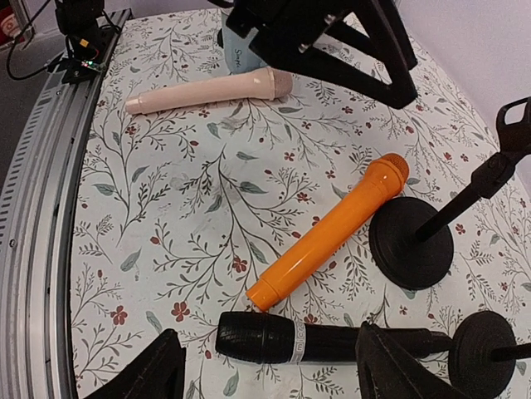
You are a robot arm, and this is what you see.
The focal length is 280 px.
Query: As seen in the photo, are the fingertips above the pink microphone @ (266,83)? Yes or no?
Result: no
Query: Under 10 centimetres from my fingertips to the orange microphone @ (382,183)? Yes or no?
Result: no
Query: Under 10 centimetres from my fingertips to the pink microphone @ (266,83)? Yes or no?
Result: no
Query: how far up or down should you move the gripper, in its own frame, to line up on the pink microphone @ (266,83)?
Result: up by 7.2 centimetres
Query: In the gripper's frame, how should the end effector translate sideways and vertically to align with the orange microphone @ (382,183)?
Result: right by 12.5 centimetres, then down by 2.2 centimetres
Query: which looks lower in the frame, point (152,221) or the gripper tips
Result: the gripper tips
